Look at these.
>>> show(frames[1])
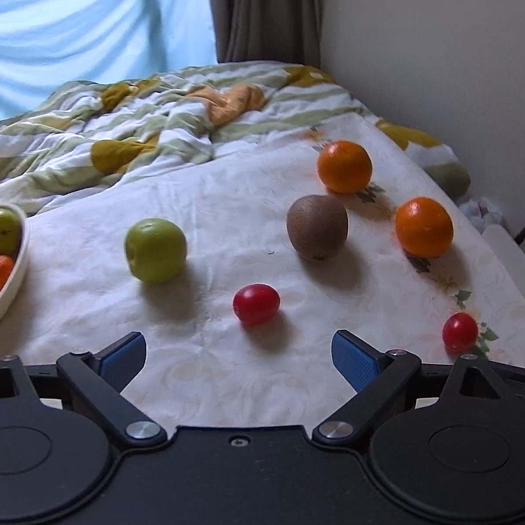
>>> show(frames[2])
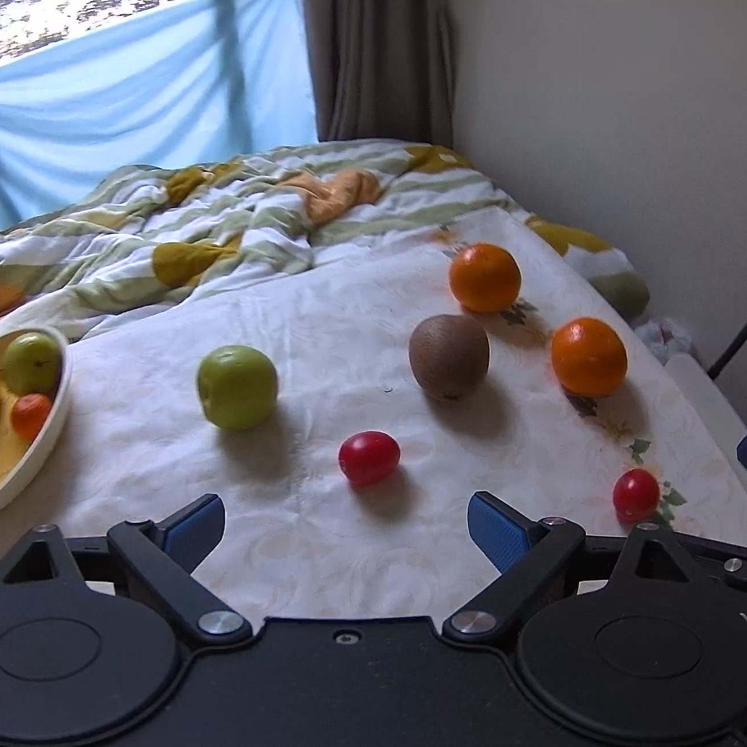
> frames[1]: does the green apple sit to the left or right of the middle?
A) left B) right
A)
